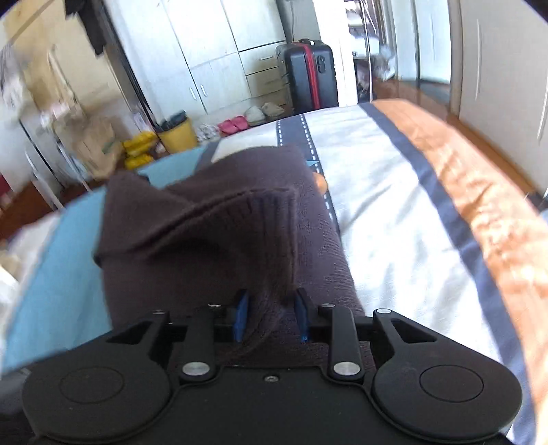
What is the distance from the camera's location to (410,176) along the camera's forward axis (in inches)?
11.64

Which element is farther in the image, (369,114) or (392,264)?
(369,114)

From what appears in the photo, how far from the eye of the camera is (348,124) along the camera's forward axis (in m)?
0.421

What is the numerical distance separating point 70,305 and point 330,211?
42.5 centimetres

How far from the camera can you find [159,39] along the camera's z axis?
1184 mm

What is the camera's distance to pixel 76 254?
40.1 cm

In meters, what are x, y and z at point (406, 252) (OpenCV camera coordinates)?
(0.138, 0.015, 0.234)

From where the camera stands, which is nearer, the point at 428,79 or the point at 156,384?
the point at 156,384

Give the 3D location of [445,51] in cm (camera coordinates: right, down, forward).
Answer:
(160.5, -170.7, 143.7)

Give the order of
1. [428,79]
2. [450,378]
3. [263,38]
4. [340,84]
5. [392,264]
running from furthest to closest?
[428,79], [263,38], [340,84], [392,264], [450,378]

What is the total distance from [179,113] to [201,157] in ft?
3.945

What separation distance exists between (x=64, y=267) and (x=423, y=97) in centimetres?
230.6

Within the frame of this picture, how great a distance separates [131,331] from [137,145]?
1.839m

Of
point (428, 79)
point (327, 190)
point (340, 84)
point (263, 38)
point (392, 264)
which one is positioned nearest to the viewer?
point (392, 264)

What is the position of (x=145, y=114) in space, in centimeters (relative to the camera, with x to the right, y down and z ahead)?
(-85.0, -84.0, 144.9)

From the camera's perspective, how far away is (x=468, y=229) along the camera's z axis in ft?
0.739

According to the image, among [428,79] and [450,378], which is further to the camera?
[428,79]

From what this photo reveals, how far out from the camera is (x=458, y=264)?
20.6cm

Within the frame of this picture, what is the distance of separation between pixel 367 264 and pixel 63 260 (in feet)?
1.807

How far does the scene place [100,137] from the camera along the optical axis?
127.0 cm

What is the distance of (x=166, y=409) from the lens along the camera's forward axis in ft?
0.141

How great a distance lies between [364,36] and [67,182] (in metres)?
2.268

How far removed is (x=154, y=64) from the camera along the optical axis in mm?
1298
